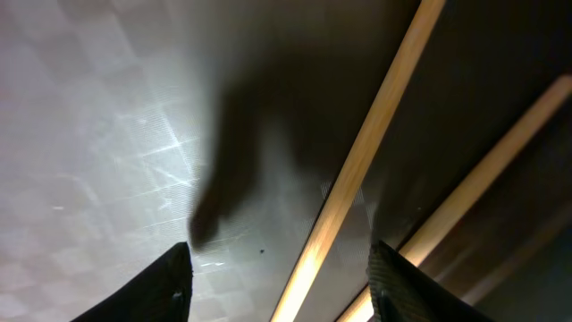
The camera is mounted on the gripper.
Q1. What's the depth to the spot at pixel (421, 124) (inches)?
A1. 3.3

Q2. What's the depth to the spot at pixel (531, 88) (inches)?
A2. 3.1

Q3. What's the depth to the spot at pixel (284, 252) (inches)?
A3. 4.0

